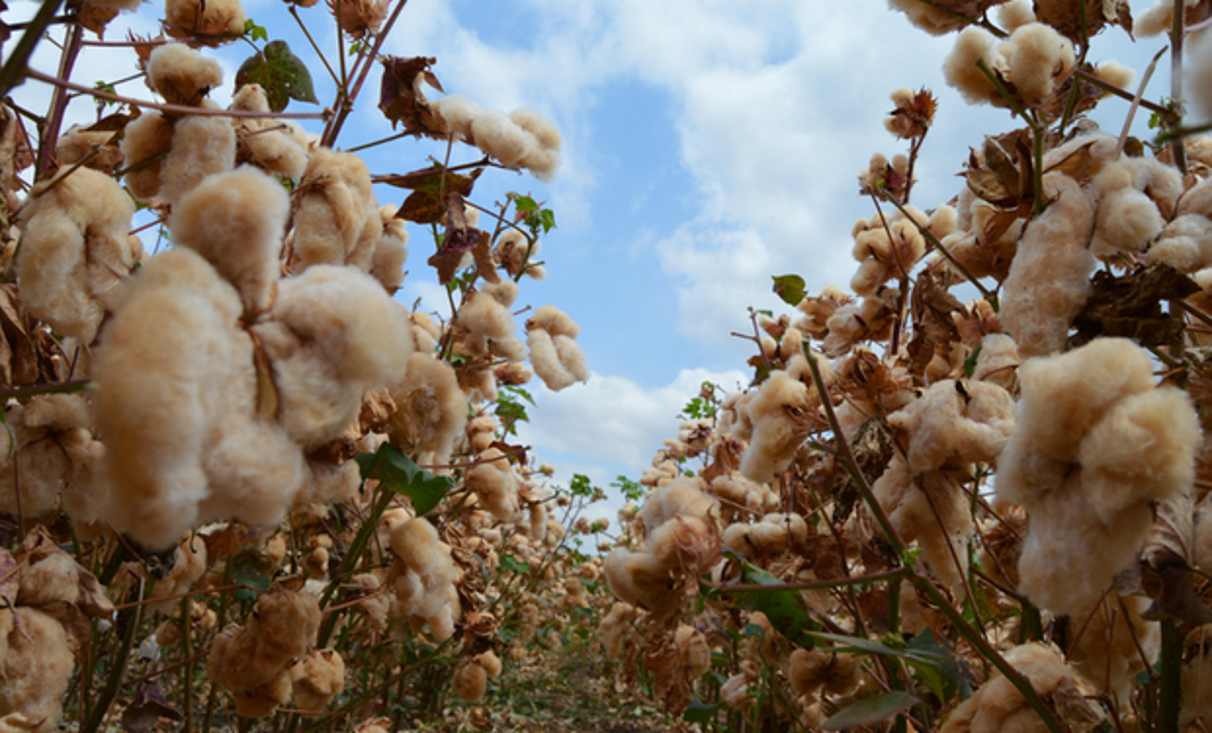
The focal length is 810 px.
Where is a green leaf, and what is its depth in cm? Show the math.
Pixel: (777, 603)
Edge pixels: (726, 550), (812, 646)
Size in the image = sqrt((812 - 726)^2 + (646 - 550)^2) = 129 px
Actual size ≈ 6.5 cm
Depth = focal length * actual size / size in the image = 810 * 6.5 / 129 = 40.8 cm
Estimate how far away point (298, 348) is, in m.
0.235
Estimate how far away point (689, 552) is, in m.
0.466
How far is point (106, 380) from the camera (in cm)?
20.1
